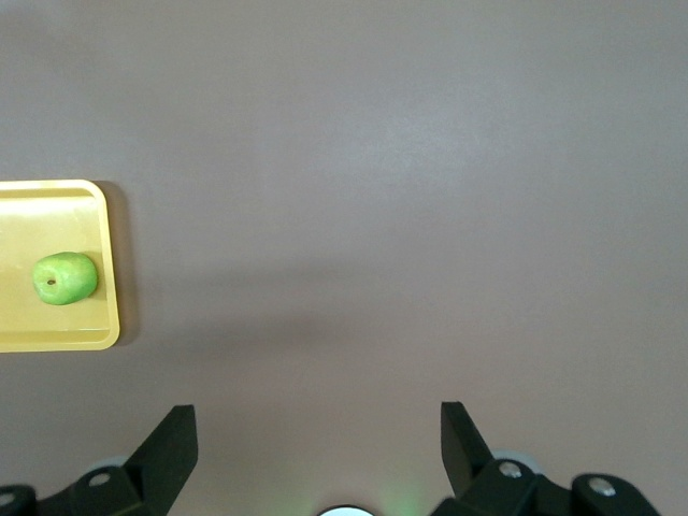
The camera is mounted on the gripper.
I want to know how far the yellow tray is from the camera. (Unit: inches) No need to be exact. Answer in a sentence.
That's 25 inches.
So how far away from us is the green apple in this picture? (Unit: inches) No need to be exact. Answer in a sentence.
It's about 23 inches away.
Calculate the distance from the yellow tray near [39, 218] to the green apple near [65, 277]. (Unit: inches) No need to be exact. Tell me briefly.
approx 5 inches
